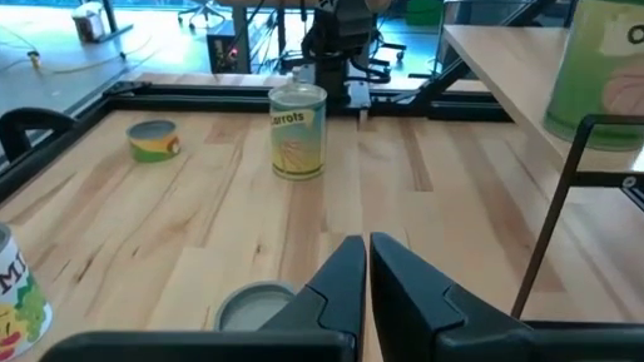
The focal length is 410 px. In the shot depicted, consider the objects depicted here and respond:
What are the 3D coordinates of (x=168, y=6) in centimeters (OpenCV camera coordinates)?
(-164.1, -186.1, 433.6)

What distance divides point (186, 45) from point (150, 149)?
362.2 cm

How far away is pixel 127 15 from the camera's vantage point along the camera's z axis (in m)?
4.40

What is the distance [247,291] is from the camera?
275 millimetres

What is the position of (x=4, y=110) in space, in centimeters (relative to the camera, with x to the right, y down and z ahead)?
(-211.7, -46.7, 270.6)

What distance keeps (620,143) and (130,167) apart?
50.7 cm

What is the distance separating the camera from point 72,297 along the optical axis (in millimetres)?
342

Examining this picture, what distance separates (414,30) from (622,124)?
382.0 centimetres

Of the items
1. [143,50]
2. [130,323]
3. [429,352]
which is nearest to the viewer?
[429,352]

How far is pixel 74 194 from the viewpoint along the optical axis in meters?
0.47

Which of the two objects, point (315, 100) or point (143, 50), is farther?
point (143, 50)

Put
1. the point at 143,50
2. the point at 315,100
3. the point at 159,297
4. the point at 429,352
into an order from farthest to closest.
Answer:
1. the point at 143,50
2. the point at 315,100
3. the point at 159,297
4. the point at 429,352

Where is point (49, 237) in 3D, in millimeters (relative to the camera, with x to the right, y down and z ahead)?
(-271, 56, 404)

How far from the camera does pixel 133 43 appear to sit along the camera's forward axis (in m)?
3.84

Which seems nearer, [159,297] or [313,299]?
[313,299]

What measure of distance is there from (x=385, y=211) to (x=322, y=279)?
0.38 m

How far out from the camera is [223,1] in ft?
5.81

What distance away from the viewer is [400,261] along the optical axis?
0.280 ft

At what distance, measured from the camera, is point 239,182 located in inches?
19.43

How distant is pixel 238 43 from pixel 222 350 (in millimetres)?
2047

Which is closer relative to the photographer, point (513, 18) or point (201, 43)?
point (513, 18)

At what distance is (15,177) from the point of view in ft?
1.56

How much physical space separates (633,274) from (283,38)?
281.5cm
